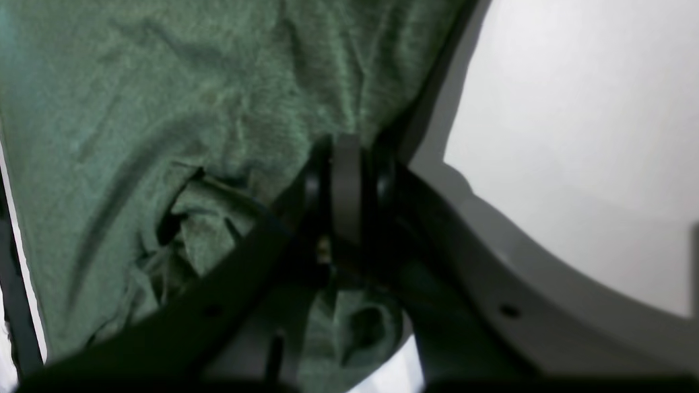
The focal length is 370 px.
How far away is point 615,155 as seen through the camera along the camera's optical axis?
7.4 centimetres

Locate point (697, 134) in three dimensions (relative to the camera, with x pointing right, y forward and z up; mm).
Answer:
(66, 64, 12)

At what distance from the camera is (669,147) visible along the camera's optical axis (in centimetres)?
6.8

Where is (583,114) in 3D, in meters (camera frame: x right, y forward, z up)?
(0.051, 0.076, 0.018)

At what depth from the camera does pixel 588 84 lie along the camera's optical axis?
74 mm

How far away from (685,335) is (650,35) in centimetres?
6.1

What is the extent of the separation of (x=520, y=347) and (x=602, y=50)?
0.205 feet

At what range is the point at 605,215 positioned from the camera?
77 mm

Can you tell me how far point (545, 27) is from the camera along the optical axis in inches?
3.06

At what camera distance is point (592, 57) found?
0.239ft

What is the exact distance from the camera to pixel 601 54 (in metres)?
0.07

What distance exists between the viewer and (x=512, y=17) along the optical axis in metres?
0.08

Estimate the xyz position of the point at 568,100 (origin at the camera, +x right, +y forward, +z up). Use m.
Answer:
(0.049, 0.077, 0.021)

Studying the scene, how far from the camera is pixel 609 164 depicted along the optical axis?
2.93 inches

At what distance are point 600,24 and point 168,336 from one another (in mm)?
97
